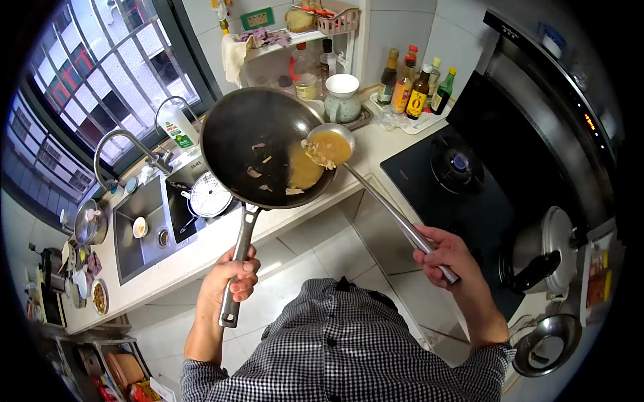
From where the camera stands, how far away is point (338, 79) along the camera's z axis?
60.5 centimetres

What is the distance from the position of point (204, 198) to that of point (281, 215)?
15.10 inches

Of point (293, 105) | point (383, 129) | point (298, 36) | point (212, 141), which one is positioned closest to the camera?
point (212, 141)

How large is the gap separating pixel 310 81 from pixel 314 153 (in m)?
0.390

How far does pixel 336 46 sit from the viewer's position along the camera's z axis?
659 mm

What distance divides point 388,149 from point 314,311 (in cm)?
55.7

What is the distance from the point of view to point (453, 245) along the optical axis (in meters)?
0.242

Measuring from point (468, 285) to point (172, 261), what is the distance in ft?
2.544

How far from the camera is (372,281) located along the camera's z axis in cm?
119.6

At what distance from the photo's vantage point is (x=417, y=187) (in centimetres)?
58.9

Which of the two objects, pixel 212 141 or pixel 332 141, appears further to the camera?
pixel 332 141

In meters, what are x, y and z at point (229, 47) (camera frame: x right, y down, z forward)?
(-0.239, -0.406, 0.430)

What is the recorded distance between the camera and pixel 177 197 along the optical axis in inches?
29.96

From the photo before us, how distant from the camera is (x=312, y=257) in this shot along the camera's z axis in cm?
127.1

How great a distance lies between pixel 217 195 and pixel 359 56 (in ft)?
2.459

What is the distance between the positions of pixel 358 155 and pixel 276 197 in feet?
1.106

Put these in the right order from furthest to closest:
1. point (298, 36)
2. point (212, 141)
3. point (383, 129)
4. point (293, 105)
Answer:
point (383, 129) > point (293, 105) > point (298, 36) > point (212, 141)

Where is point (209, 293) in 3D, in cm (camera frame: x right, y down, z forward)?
(-16.6, 15.7, 26.4)

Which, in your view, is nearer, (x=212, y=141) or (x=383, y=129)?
(x=212, y=141)

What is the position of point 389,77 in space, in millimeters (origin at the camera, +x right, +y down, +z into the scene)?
(274, -433, 645)

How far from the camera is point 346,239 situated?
1262mm

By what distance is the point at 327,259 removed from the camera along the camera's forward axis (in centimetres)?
125.3

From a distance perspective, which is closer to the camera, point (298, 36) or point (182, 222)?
point (298, 36)
